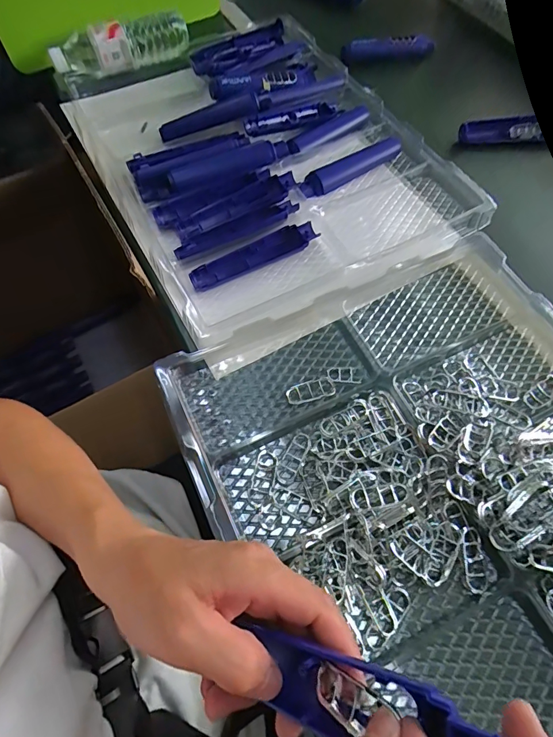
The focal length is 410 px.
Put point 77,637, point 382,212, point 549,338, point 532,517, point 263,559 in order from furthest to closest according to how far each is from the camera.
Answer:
point 382,212 > point 549,338 > point 532,517 > point 77,637 > point 263,559

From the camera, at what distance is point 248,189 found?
0.540 m

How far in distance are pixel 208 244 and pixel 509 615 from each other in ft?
1.591

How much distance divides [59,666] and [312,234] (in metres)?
0.476

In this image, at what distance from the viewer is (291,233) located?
0.512m

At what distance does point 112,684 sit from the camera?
0.280 metres

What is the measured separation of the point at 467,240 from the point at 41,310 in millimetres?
778

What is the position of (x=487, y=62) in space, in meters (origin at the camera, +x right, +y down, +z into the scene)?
(0.499, -0.723, 0.966)

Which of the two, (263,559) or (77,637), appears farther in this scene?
(77,637)

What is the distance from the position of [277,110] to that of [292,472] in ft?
1.733

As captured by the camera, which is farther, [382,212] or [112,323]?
[112,323]

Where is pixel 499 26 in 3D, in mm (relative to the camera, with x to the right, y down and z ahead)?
(433, -666, 796)

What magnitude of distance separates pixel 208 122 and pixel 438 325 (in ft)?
1.459

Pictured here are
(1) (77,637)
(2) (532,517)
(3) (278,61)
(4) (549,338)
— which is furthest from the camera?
(3) (278,61)

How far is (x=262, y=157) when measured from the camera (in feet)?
1.857

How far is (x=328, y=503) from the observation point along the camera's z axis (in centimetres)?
37.3

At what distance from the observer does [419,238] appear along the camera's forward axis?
0.529 metres

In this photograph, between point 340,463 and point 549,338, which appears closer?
point 340,463

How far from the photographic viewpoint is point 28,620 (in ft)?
0.840

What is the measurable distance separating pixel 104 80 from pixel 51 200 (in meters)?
0.230

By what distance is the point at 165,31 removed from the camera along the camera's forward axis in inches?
27.30

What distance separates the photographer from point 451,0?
0.883m

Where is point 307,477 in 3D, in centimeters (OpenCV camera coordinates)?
(3.0, 10.4, 39.2)
